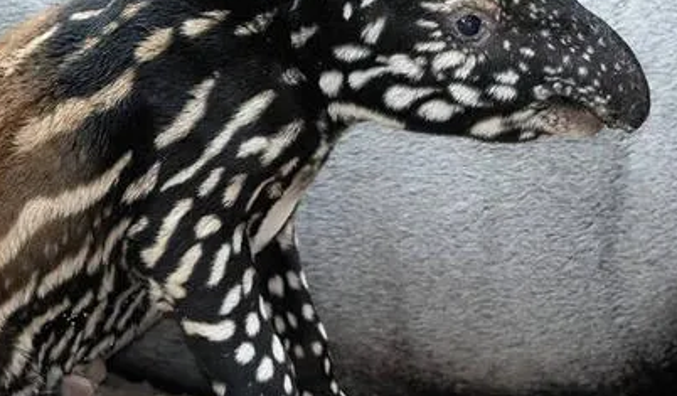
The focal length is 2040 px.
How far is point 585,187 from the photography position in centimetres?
460

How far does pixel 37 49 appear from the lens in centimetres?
395

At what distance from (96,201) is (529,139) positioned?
83 cm

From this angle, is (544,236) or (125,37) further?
(544,236)

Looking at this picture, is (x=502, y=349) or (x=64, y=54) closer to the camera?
(x=64, y=54)

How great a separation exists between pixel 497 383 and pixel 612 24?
0.86m

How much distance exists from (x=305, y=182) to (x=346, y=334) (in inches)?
30.0

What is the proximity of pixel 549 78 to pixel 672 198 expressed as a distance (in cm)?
91

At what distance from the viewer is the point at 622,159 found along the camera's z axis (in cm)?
459

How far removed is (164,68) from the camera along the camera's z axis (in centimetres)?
386

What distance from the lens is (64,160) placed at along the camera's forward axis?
3.86 m

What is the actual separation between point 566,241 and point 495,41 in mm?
983

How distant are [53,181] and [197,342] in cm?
41

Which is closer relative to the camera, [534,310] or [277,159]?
[277,159]

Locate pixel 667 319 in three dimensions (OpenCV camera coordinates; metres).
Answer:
(0.74, 0.27, 4.63)

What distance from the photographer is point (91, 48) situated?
3.91 m

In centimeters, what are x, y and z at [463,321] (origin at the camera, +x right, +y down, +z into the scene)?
(29, 28, 468)

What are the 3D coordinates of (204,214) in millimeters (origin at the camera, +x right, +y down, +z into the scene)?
(-251, 32, 3822)

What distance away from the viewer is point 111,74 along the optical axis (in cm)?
387

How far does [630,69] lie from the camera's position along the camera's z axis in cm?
381

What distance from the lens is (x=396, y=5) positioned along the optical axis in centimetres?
375
